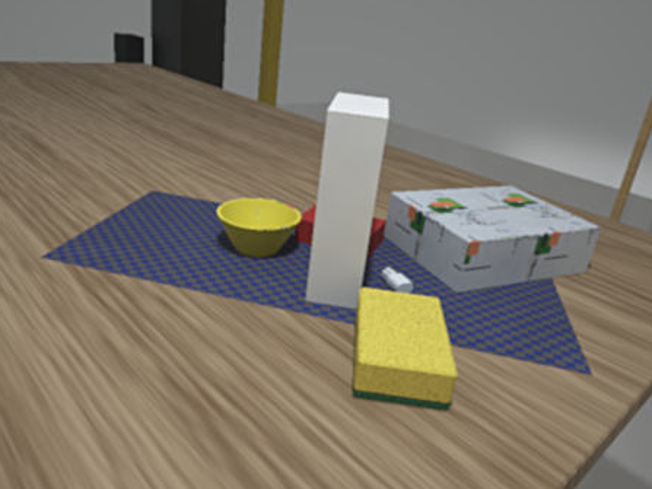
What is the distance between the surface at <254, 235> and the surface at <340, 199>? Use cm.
approximately 12.5 cm
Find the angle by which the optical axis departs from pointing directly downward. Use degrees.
approximately 66°
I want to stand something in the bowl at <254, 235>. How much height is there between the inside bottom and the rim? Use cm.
approximately 3.8 cm
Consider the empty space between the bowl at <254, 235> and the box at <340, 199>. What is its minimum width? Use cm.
approximately 2.4 cm
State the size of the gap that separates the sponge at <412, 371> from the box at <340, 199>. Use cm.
approximately 1.5 cm
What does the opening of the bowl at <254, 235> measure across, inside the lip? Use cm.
approximately 8.3 cm
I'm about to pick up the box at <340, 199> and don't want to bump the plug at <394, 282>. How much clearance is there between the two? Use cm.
approximately 2.1 cm
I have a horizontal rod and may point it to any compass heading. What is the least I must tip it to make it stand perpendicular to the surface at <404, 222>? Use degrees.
approximately 0°
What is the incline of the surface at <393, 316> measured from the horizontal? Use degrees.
approximately 0°
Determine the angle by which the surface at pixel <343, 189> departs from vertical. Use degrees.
approximately 0°
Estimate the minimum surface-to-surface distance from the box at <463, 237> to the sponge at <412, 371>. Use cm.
approximately 8.2 cm
